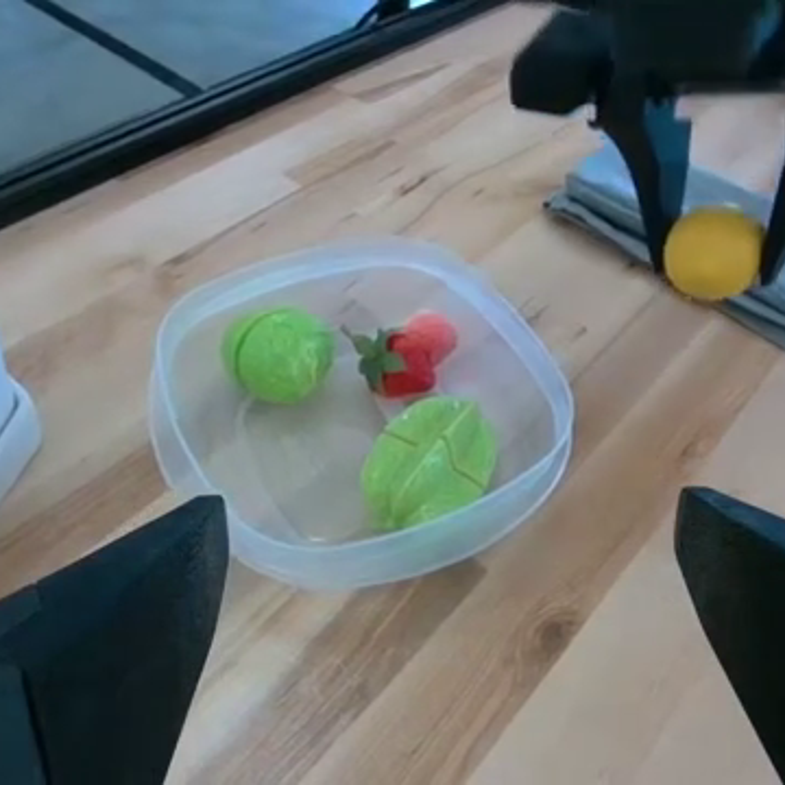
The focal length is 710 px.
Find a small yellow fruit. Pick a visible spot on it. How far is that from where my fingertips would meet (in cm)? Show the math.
Where the fingertips would meet: pixel (449, 523), depth ≈ 11.0 cm
Small yellow fruit: pixel (714, 247), depth ≈ 30.7 cm
Forward = object depth - fingertip depth = 30.7 - 11.0 = 19.7 cm
Right of the fingertips ≈ 13.4 cm
Down from the fingertips ≈ -8.5 cm
Straight-line distance = √(forward² + right² + down²) = √(19.7² + 13.4² + (-8.5)²) = 25.3 cm
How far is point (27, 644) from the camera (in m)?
0.062
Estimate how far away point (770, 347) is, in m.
0.407
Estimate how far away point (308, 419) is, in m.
0.352
